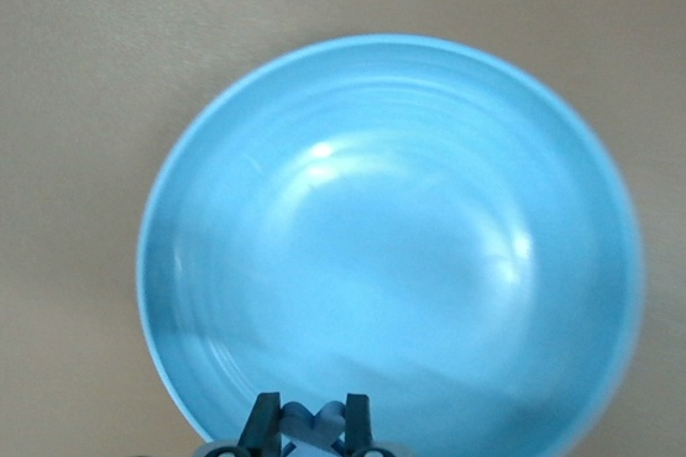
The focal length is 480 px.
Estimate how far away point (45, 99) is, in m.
0.208
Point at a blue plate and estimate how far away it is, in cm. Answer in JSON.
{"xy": [387, 267], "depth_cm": 21.1}
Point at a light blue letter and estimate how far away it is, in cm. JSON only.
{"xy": [312, 426], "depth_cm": 15.1}
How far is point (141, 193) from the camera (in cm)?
21.4
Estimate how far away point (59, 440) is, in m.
0.245
